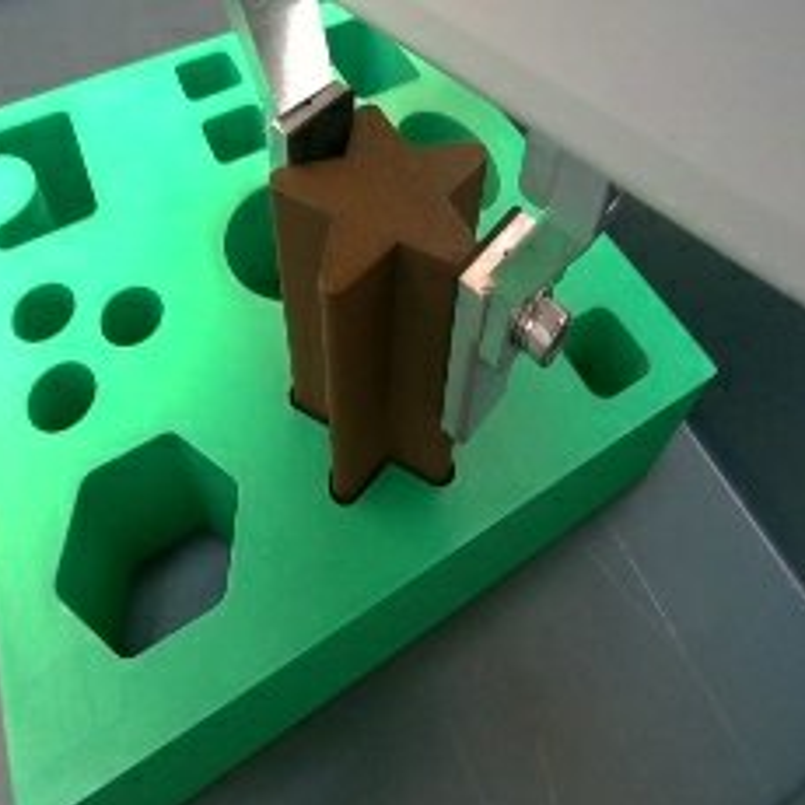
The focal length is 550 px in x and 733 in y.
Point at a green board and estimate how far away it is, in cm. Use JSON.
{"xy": [117, 313], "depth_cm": 19.1}
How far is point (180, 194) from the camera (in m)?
0.210
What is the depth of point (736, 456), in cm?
21.9
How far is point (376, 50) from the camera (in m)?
0.269
